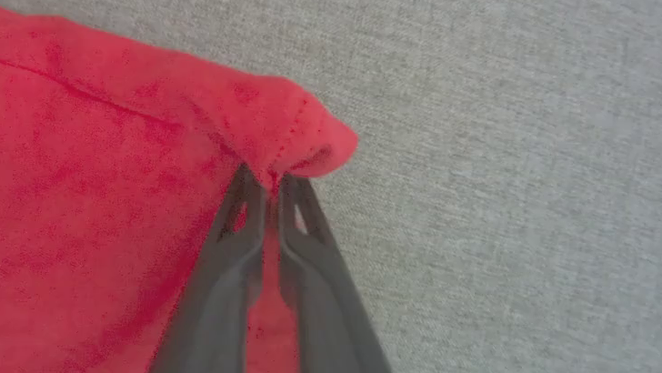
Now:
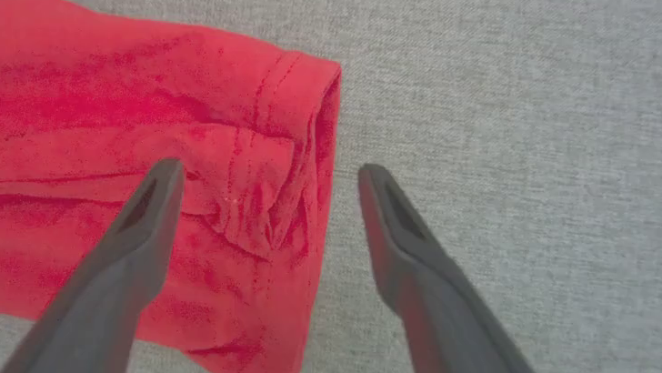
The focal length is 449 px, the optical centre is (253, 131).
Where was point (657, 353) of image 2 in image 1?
out of view
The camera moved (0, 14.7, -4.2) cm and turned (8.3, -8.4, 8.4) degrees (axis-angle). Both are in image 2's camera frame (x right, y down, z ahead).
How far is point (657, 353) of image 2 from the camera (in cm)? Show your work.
Same point in image 1: out of view, so can't triangulate
Depth ≈ 13.9 cm
